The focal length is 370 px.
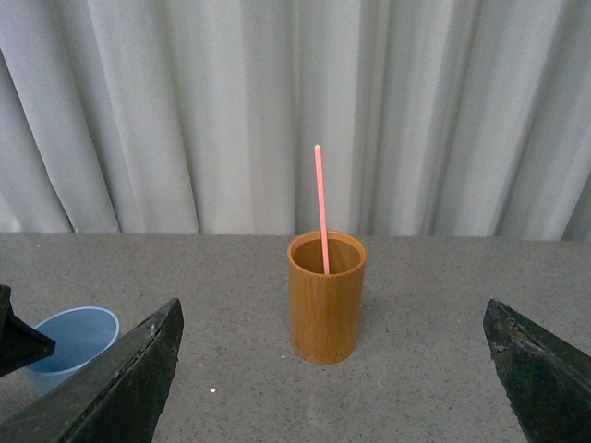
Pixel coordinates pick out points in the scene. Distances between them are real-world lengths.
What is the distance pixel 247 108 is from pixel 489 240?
1.521 feet

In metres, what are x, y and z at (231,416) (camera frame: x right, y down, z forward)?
(-0.064, 0.190, 0.363)

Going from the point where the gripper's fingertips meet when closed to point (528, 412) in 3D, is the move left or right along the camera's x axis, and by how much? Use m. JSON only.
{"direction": "right", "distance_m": 0.045}

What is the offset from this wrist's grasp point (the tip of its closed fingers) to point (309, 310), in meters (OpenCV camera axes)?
(0.006, 0.064, 0.276)

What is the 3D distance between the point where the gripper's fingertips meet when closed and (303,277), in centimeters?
26.3

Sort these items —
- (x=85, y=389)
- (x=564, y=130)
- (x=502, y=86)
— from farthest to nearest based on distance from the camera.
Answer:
(x=564, y=130) → (x=502, y=86) → (x=85, y=389)

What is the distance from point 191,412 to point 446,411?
25.6cm

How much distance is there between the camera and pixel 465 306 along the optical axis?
1.622ft

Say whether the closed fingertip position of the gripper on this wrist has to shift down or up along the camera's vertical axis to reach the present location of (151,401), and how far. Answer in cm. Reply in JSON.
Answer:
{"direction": "down", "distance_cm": 1.8}

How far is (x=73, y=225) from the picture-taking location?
25.74 inches

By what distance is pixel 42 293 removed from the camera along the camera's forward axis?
0.53 metres

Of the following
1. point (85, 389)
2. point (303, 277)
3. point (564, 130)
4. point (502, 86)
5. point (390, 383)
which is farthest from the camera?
point (564, 130)

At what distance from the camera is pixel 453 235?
26.94 inches

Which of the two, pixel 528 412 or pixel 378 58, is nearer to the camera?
pixel 528 412

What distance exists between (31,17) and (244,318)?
48.0 cm

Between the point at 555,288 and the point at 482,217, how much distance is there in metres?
0.16

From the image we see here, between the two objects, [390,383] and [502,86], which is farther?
[502,86]

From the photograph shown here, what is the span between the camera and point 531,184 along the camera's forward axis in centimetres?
63.7

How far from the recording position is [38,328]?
0.32 metres

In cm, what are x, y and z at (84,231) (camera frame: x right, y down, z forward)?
(-38.2, 0.9, 66.0)

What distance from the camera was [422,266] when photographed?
575 mm

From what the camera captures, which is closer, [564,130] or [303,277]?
[303,277]

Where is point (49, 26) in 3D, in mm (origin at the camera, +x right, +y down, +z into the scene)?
(-333, -270, 492)

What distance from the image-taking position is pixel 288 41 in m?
0.51

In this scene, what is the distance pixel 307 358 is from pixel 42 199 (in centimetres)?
53.5

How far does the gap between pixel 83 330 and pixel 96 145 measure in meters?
0.36

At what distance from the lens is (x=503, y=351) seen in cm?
9.1
